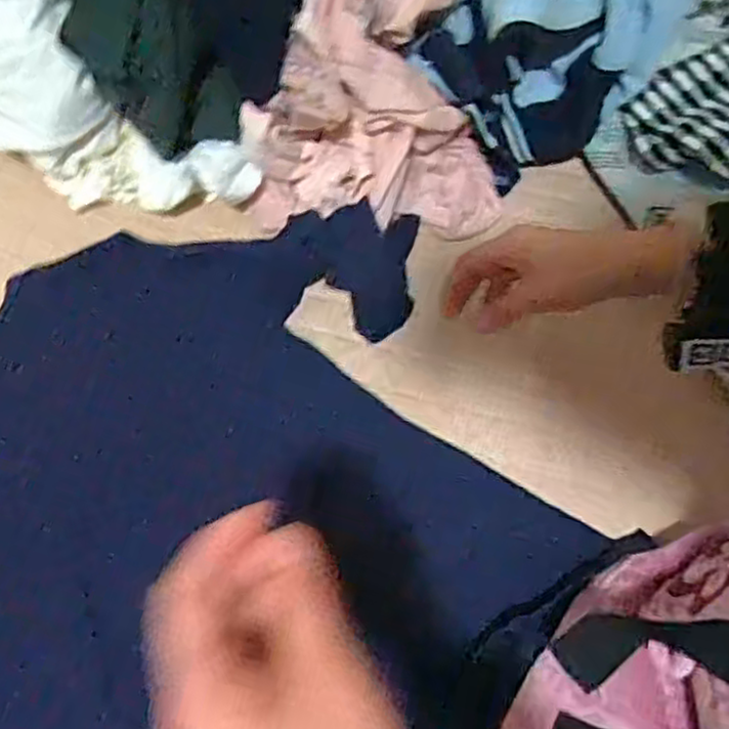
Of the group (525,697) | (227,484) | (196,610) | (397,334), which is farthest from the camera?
(397,334)

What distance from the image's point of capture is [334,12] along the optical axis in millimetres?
545

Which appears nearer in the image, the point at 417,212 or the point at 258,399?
the point at 258,399

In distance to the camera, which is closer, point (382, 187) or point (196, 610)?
point (196, 610)

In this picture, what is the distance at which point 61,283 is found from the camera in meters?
0.56

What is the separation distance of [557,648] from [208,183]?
412 millimetres

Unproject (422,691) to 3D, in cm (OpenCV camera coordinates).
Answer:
(3.2, 19.9, 47.4)

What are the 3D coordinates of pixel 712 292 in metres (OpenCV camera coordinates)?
(0.211, -0.046, 0.484)

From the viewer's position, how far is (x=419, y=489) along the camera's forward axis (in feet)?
1.77

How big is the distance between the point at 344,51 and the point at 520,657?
440 millimetres

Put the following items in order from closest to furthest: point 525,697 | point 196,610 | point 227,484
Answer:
point 196,610 → point 525,697 → point 227,484

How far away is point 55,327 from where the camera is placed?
0.55 m

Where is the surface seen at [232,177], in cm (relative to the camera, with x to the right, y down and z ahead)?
(-11.1, -15.4, 59.3)

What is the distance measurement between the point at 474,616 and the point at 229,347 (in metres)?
0.26

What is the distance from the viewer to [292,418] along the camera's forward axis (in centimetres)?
55.3

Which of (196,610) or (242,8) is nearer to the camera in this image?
(196,610)

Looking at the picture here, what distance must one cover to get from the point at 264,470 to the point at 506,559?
17.6 cm

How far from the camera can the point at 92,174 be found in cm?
60.7

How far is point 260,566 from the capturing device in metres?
0.26

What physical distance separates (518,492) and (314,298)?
21.2 centimetres

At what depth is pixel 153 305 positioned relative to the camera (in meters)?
0.57

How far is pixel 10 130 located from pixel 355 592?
0.43 metres

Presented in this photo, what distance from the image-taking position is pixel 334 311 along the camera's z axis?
23.31 inches
